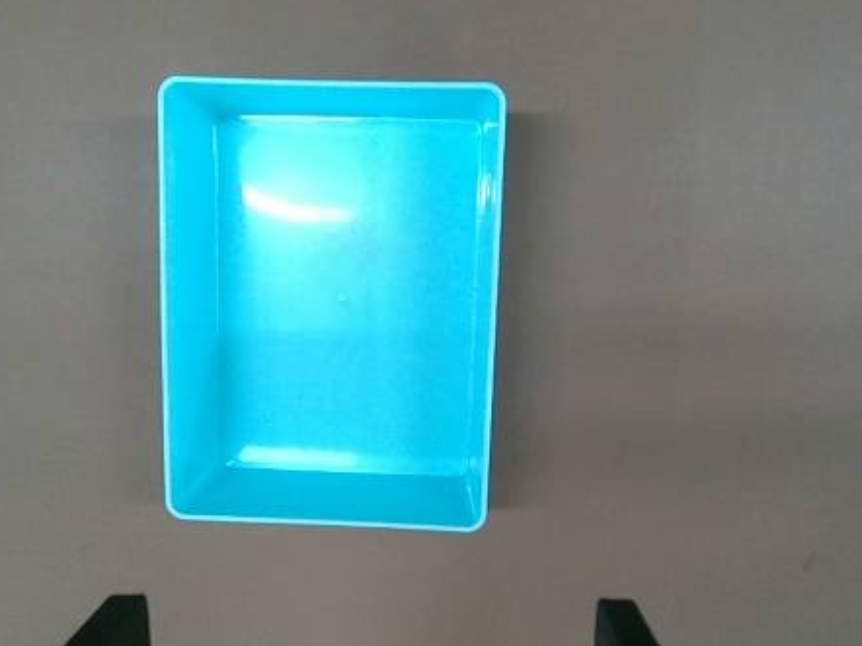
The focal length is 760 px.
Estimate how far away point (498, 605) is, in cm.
68.0
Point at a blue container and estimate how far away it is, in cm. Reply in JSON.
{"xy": [332, 205], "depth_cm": 62.9}
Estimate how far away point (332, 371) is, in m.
0.651
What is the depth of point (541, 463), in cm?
65.8
